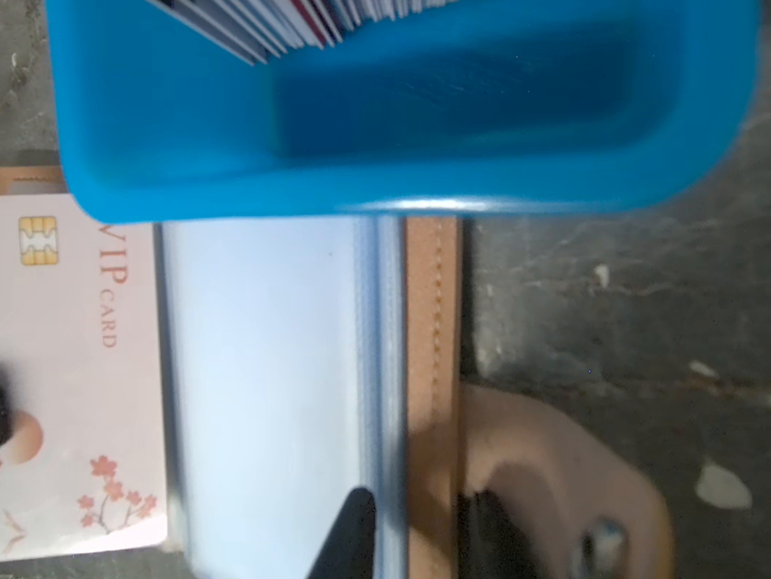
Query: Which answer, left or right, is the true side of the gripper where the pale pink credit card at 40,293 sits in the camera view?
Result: Left.
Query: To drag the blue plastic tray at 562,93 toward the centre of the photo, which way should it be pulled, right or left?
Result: Left.
